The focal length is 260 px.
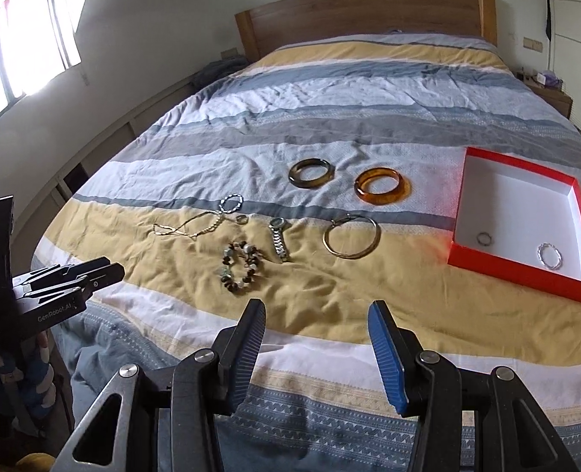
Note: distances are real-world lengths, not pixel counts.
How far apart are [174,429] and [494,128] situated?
2.186 feet

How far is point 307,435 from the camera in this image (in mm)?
176

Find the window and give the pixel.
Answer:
[20, 46]

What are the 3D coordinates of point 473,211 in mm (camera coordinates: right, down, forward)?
(242, -34, 290)

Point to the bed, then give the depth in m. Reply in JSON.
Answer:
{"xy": [353, 298], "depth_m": 0.261}

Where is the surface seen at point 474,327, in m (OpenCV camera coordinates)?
(0.174, 0.088, 0.197)

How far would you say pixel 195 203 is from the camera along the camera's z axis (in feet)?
1.526

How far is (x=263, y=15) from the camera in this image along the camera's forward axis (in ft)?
4.766

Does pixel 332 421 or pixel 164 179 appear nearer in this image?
pixel 332 421

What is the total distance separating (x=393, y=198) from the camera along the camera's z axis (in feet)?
1.132

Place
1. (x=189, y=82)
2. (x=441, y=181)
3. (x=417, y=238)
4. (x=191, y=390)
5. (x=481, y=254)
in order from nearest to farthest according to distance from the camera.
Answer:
(x=191, y=390), (x=481, y=254), (x=417, y=238), (x=441, y=181), (x=189, y=82)

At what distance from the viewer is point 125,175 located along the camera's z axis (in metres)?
0.689

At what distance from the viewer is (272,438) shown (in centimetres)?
18.1

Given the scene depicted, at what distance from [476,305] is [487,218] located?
0.445 ft

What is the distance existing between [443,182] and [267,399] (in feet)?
1.191

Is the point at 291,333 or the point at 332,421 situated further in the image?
the point at 291,333

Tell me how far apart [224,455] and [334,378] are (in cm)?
13.2

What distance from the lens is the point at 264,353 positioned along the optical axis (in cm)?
24.6

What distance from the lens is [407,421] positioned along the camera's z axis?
15.4 cm
